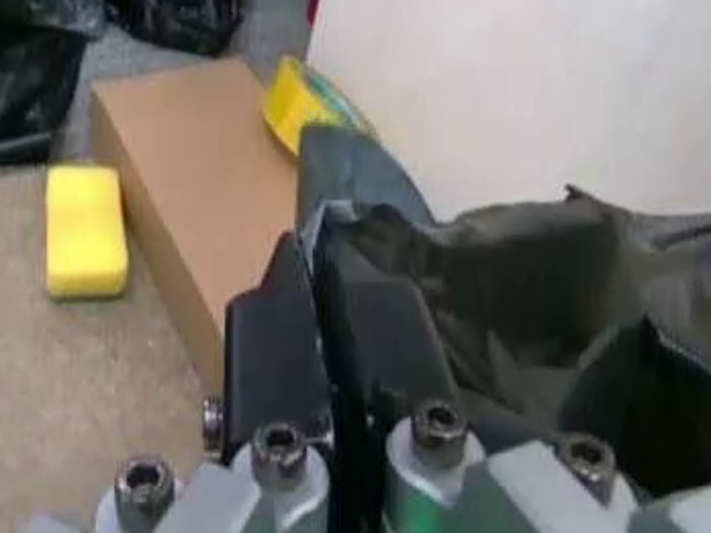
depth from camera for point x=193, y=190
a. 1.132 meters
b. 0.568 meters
b. 0.568 meters
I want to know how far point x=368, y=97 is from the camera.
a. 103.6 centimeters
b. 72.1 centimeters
b. 72.1 centimeters
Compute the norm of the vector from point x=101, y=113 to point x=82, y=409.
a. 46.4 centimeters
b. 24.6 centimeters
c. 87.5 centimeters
b. 24.6 centimeters
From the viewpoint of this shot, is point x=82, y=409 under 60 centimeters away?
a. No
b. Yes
b. Yes
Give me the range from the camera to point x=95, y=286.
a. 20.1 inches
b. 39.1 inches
a. 20.1 inches
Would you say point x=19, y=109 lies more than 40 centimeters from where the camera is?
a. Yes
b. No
a. Yes
